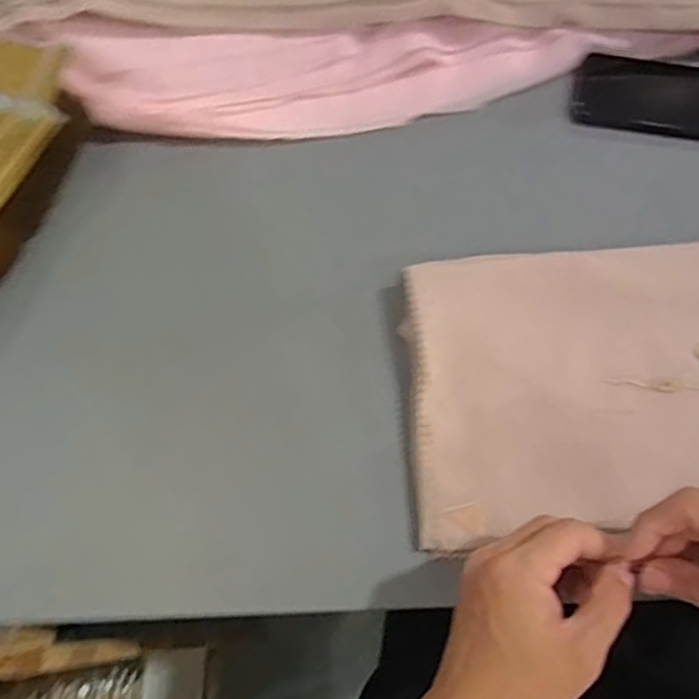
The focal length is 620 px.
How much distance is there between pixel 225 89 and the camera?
23.11 inches

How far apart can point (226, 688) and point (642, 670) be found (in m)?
0.747

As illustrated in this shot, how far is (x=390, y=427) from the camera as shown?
470mm

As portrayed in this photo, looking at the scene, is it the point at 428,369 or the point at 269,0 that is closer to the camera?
the point at 428,369

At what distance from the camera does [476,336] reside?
452 mm

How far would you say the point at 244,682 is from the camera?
1013 millimetres

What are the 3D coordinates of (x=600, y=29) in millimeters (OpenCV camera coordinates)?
(228, -286, 544)

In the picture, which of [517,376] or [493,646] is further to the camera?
[517,376]

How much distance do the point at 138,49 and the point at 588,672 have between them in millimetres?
594

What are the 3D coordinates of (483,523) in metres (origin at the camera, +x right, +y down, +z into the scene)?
(0.091, 0.116, 0.404)

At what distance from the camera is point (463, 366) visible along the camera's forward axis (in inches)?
17.51

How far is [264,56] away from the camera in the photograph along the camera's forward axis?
1.883 ft

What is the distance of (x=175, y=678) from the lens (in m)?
0.748

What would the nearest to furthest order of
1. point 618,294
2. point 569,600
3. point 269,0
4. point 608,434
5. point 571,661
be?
point 571,661, point 569,600, point 608,434, point 618,294, point 269,0

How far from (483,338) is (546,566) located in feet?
0.601

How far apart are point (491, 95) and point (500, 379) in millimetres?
277

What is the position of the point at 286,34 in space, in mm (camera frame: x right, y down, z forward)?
(-53, -281, 567)

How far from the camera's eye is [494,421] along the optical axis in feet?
1.417

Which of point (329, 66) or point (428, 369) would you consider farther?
point (329, 66)

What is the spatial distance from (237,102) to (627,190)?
0.375m

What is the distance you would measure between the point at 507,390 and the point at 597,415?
0.067 metres

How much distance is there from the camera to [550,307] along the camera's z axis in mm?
467

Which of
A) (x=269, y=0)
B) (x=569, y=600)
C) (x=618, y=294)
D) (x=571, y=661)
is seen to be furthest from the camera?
(x=269, y=0)
